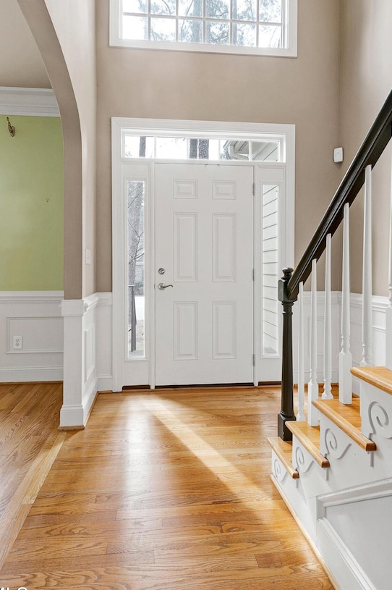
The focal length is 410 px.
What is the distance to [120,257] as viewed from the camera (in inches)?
135

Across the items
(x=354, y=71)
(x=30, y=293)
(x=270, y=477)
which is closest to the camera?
(x=270, y=477)

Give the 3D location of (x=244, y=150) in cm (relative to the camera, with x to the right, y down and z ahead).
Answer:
(43, -127, 353)

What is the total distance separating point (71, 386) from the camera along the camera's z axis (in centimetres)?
276

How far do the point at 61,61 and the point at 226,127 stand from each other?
5.24 feet

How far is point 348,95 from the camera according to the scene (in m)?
3.37

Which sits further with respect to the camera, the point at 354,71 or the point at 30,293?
the point at 30,293

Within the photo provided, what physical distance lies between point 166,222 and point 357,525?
2.68 metres

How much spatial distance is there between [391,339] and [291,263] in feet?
8.05

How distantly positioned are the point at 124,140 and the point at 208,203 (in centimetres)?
90

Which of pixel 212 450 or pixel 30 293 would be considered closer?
pixel 212 450

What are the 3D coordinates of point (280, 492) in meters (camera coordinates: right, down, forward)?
(0.40, 0.92, 1.92)

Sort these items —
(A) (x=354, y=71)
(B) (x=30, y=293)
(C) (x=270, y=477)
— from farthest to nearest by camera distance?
(B) (x=30, y=293), (A) (x=354, y=71), (C) (x=270, y=477)

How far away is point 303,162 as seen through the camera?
3.52 metres

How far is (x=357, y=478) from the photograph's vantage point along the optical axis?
1.26m

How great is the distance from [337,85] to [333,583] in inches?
143

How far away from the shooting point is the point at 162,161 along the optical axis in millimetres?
3419

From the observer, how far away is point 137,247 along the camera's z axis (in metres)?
3.50

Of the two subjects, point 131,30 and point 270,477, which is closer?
point 270,477

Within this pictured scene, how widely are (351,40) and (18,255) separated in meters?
3.50

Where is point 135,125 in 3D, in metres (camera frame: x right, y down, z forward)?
(-0.50, -1.42, 3.36)

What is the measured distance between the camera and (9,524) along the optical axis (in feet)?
5.78

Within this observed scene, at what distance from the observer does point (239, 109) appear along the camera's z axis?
3433mm
